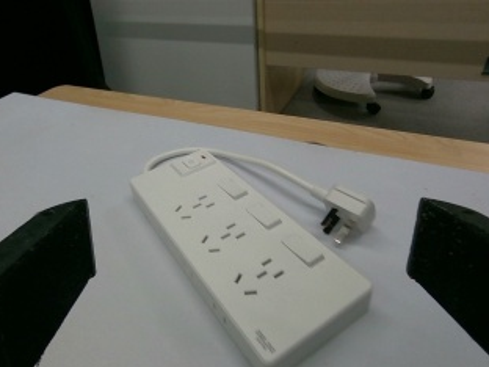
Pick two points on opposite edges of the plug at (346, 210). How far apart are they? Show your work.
True size ≈ 4.2 cm
Endpoints: (325, 232), (362, 195)
Size in pixels = sqrt((362 - 325)^2 + (232 - 195)^2) = 52 px
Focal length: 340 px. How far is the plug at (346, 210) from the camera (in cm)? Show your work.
Distance from the camera = focal length * true size / size in pixels = 340 * 4.2 / 52 = 27.5 cm
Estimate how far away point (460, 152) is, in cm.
38.3
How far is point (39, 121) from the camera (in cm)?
51.4
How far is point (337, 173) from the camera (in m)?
0.344
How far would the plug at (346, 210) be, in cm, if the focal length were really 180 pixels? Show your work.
Distance from the camera = focal length * true size / size in pixels = 180 * 4.2 / 52 = 14.5 cm
